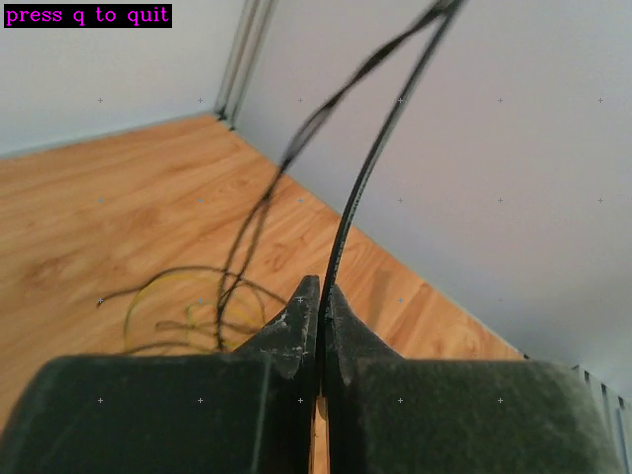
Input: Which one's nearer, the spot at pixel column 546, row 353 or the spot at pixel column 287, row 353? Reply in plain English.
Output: The spot at pixel column 287, row 353, by the look of it.
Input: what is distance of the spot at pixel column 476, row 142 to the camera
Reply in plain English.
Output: The camera is 53.2 cm from the spot at pixel column 476, row 142.
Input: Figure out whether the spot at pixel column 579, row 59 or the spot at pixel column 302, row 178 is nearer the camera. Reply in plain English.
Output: The spot at pixel column 579, row 59, it seems.
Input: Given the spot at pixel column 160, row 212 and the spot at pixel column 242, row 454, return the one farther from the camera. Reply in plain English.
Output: My answer is the spot at pixel column 160, row 212.
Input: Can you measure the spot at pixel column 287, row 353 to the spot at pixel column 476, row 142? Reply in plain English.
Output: roughly 52.8 cm
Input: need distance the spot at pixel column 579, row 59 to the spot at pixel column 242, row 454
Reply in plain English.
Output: Around 56.3 cm.
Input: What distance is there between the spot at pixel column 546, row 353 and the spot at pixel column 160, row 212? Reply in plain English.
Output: Looks like 60.3 cm.
